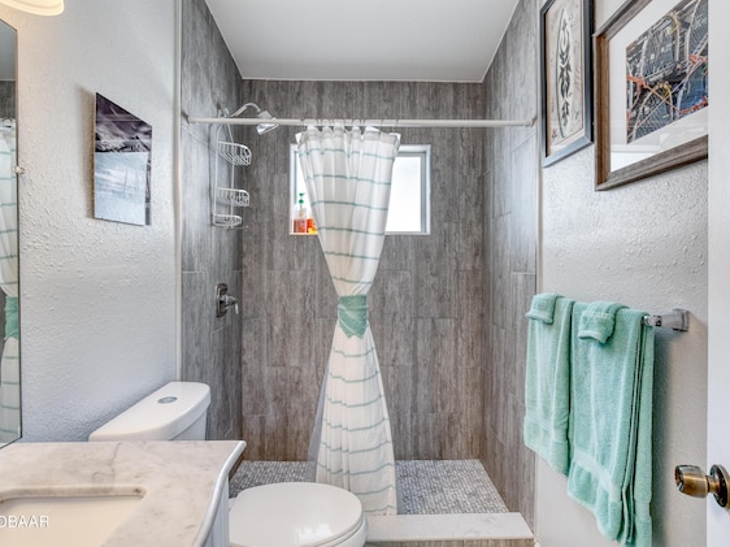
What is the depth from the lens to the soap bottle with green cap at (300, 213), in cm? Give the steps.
Edges: (300, 192), (300, 233)
True size across the line of sight ≈ 26.4 cm
Size in the image = 233 − 192 = 41 px
Focal length ≈ 440 px
Depth = focal length × true size ÷ size in the image = 440 × 26.4 ÷ 41 = 283.3 cm
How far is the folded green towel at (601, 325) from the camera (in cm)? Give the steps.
Edges: (583, 307), (625, 307)
True size across the line of sight ≈ 10.7 cm
Size in the image = 625 − 583 = 42 px
Depth = focal length × true size ÷ size in the image = 440 × 10.7 ÷ 42 = 112.1 cm
